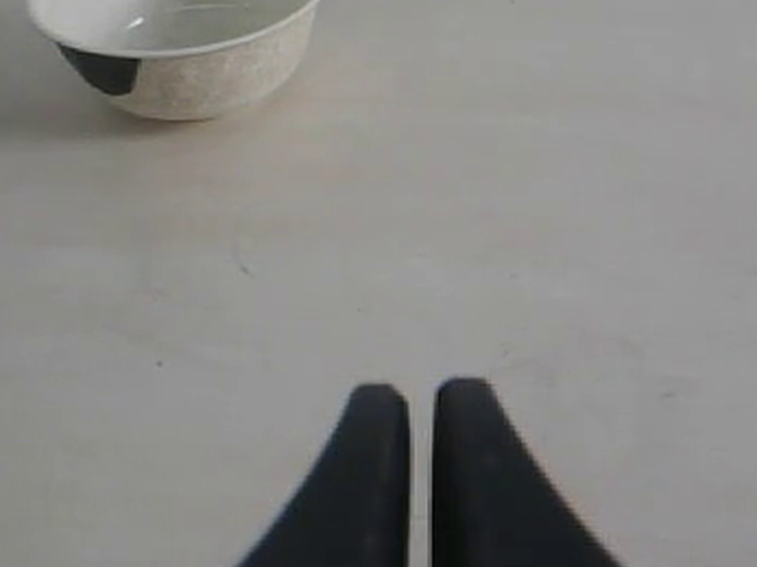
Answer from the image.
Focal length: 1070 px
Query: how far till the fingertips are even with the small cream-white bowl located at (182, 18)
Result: 396 mm
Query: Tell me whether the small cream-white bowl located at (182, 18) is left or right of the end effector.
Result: left
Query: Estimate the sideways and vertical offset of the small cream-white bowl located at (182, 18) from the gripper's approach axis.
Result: 108 mm to the left / 36 mm down
